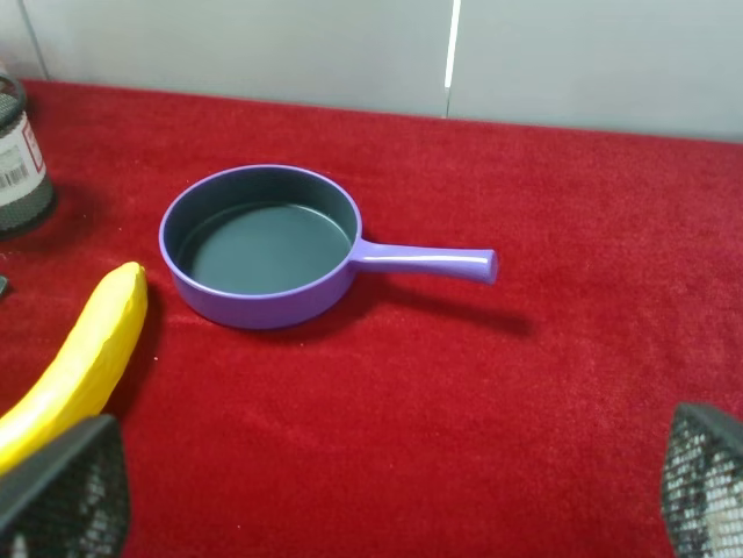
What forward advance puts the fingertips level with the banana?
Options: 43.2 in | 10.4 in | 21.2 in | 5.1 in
10.4 in
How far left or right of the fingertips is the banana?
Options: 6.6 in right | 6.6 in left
6.6 in left
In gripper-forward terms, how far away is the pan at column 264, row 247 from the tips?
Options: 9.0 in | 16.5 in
16.5 in
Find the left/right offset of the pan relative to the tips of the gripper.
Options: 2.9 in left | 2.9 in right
2.9 in left
